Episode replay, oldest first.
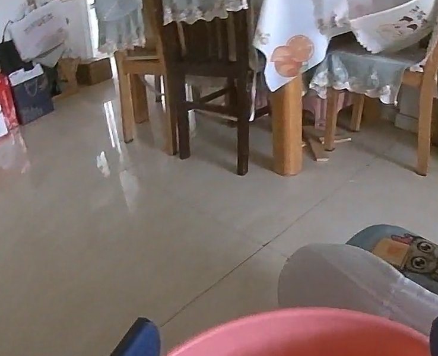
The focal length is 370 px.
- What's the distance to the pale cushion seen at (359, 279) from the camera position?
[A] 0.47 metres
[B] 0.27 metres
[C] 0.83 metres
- B
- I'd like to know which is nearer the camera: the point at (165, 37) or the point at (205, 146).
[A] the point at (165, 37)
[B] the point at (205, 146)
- A
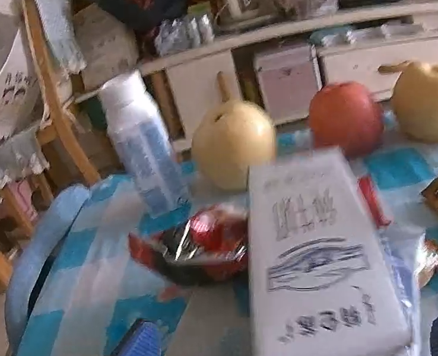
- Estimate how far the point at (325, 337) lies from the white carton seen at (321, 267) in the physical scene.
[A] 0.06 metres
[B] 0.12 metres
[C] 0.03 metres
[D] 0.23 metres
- C
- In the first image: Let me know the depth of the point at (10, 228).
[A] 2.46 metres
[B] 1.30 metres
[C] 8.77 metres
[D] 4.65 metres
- B
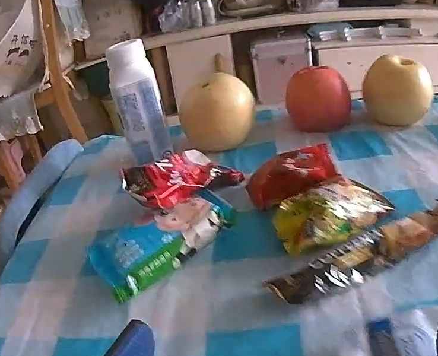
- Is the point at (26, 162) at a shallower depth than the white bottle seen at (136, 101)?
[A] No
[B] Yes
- A
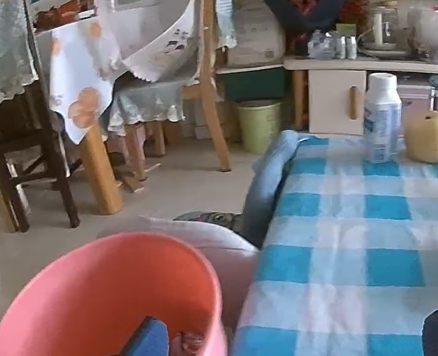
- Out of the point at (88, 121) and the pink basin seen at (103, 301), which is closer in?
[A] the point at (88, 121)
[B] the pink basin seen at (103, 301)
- B
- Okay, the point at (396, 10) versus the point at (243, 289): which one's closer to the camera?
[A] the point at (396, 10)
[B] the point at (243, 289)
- B
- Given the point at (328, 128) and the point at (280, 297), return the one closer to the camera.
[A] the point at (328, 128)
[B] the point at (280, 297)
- B
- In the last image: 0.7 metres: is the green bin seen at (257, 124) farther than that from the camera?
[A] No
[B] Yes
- B
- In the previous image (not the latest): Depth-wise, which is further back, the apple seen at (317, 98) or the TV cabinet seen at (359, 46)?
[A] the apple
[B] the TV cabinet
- B
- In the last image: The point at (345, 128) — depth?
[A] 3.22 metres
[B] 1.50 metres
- B
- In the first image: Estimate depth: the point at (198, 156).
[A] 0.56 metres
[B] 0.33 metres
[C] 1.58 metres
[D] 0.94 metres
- C
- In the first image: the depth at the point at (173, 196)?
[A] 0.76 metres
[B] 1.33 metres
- B
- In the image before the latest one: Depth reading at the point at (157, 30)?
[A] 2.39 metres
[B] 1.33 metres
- B
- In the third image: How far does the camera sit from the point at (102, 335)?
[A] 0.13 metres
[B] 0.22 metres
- B
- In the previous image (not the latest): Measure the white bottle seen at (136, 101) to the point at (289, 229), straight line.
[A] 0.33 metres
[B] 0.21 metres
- B
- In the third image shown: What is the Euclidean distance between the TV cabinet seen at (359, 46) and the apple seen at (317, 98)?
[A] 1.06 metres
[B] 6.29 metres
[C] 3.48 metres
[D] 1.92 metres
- A
